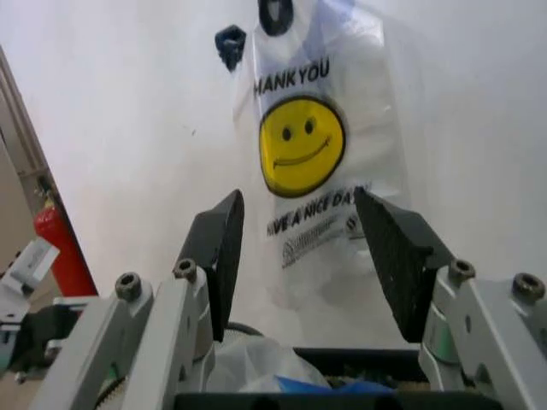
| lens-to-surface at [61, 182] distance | 81 centimeters |
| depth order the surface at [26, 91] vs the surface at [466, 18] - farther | the surface at [26, 91] |
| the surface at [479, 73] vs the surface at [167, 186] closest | the surface at [479, 73] |
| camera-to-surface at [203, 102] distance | 54 centimeters |
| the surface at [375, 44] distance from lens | 37 centimeters |
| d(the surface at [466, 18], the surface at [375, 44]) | 12 centimeters |
